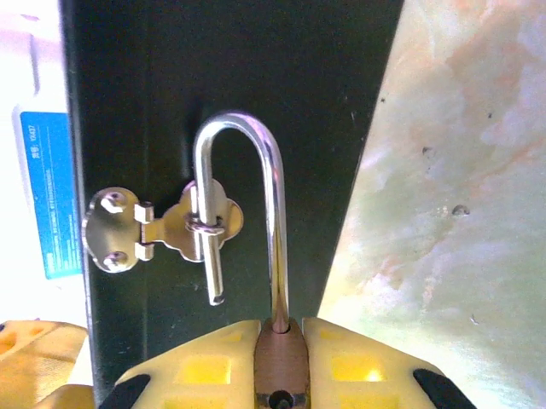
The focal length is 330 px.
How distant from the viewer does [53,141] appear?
0.946 ft

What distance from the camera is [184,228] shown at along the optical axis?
0.301 feet

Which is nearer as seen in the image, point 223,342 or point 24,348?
point 223,342

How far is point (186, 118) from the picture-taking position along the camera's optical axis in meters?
0.080

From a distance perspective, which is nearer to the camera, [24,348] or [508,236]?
[508,236]

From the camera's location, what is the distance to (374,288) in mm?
111

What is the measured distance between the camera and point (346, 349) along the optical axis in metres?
0.072

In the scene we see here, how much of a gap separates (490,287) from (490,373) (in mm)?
22

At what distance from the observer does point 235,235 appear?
0.339ft

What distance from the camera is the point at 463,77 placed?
0.081 meters

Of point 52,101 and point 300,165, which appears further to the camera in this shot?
point 52,101

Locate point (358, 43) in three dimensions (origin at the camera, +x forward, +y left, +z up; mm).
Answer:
(94, -24, 46)

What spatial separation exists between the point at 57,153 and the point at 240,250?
26.9 centimetres

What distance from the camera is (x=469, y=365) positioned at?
0.280ft

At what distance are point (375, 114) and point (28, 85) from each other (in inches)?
11.43

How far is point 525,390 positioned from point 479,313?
18mm

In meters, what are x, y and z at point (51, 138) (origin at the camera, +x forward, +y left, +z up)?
(0.287, 0.195, 0.058)

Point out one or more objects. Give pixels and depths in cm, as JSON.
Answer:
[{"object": "brass padlock", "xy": [281, 367], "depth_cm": 7.0}, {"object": "hasp", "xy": [162, 226], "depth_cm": 8.9}]
